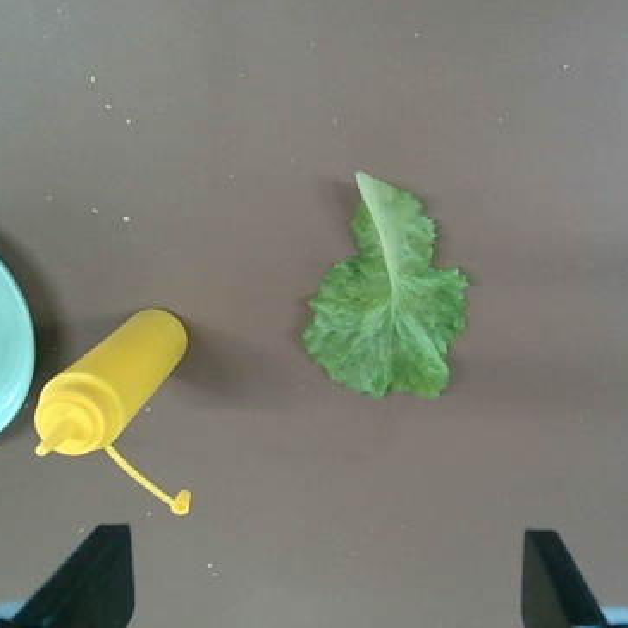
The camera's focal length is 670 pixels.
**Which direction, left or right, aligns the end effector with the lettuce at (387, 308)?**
Right, no doubt.

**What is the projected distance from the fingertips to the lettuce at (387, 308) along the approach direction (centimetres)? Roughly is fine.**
Still 31 cm.

